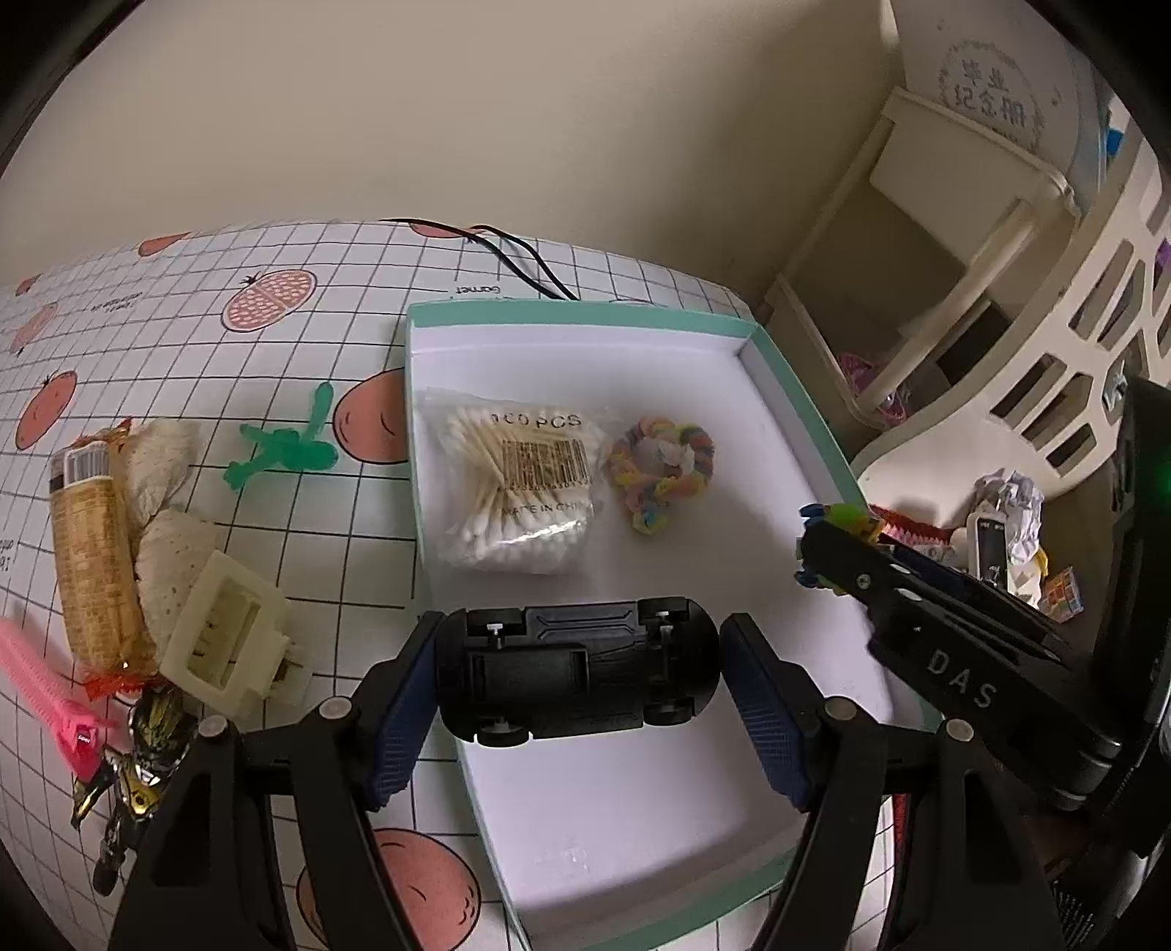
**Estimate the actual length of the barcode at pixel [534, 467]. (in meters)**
0.031

